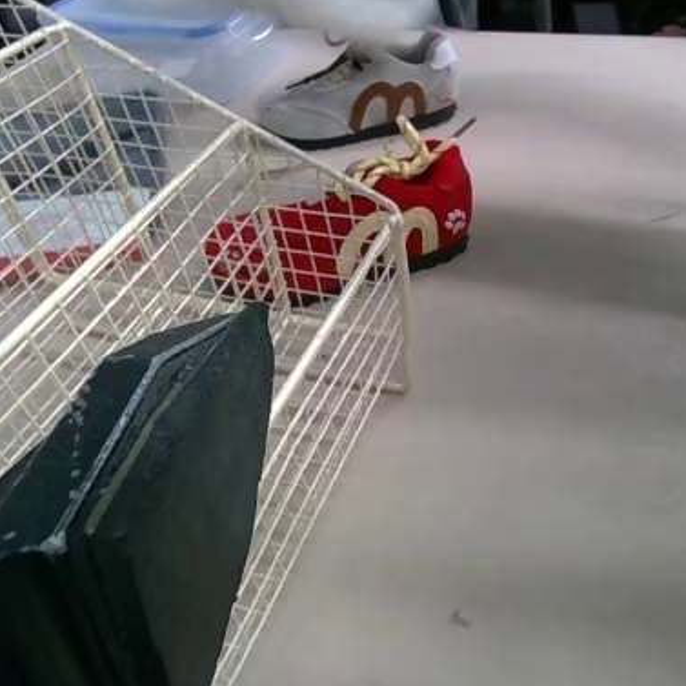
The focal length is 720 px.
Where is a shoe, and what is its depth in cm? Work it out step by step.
Location: (346, 104)
Edge pixels: (258, 112), (457, 72)
Span in the image = √((457 - 258)² + (112 - 72)²) = 203 px
Actual span ≈ 17.0 cm
Depth = focal length × actual span / span in the image = 720 × 17.0 / 203 = 60.3 cm
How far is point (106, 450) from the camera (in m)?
0.06
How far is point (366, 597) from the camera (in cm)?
27.6
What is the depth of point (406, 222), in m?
0.43
